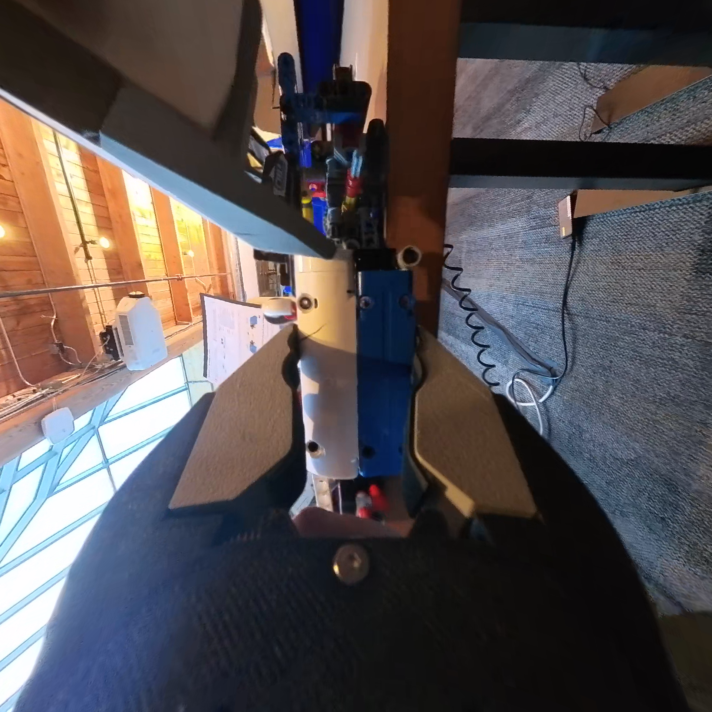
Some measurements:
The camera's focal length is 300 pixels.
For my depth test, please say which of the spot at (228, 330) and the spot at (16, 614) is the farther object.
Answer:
The spot at (16, 614).
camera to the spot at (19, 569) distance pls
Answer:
4.790 meters.
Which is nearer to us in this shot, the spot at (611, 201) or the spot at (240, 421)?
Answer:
The spot at (240, 421).
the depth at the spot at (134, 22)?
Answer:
0.068 meters.
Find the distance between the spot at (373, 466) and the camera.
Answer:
0.134 meters.
